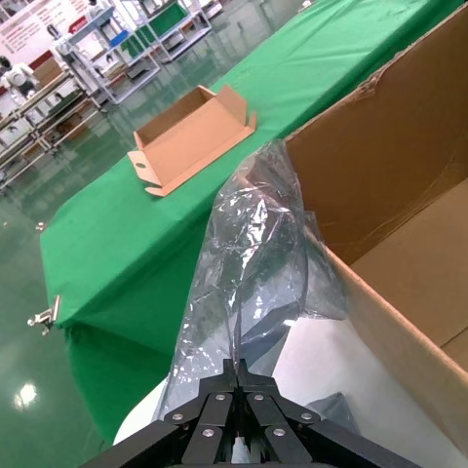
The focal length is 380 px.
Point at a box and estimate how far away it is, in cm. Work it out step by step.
Location: (205, 124)
Edges: (136, 173), (241, 97)
Span in the image = sqrt((241 - 136)**2 + (173 - 97)**2) = 130 px
Physical span ~ 29.6 cm
Distance from the camera = focal length * physical span / span in the image = 380 * 29.6 / 130 = 86.5 cm
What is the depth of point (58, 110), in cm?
596.3
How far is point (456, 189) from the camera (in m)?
0.38
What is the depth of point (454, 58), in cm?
32.6
